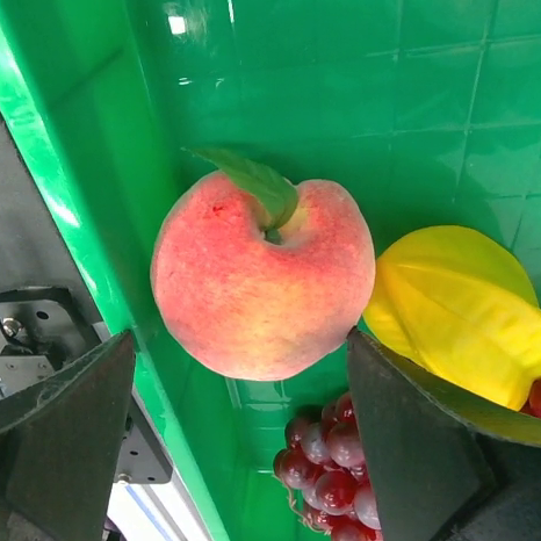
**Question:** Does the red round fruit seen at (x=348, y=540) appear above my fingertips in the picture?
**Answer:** no

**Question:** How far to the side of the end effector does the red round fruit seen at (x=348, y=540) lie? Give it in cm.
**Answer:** right by 6

